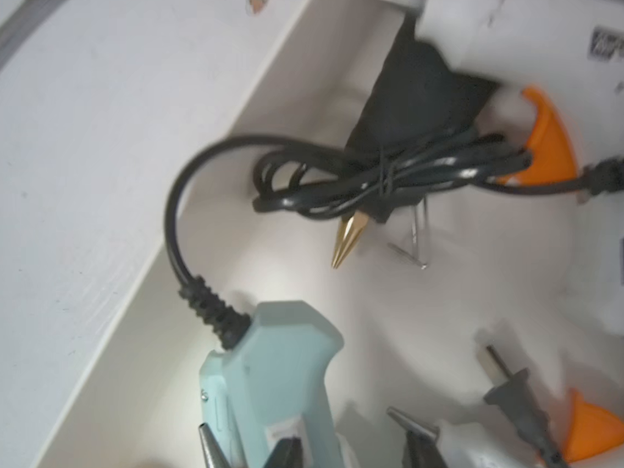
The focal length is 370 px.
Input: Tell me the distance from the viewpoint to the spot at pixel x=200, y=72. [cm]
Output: 18cm.
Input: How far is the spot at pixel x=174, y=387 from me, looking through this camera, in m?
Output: 0.18m.
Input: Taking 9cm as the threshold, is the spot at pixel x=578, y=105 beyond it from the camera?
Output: Yes.
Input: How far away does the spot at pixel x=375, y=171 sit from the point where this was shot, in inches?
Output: 5in.
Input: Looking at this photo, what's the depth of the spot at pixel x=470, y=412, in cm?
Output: 18cm.
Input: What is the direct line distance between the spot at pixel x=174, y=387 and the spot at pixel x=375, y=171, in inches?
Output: 5in.
